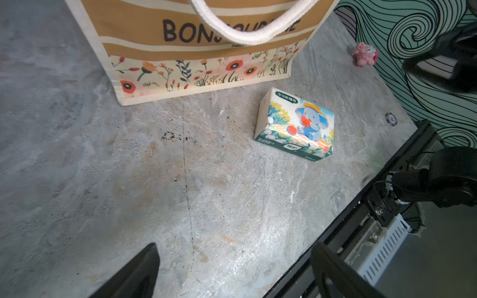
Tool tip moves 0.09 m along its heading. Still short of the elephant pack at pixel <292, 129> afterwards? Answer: Yes
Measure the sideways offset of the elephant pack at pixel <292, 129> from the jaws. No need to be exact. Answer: Right 0.10 m
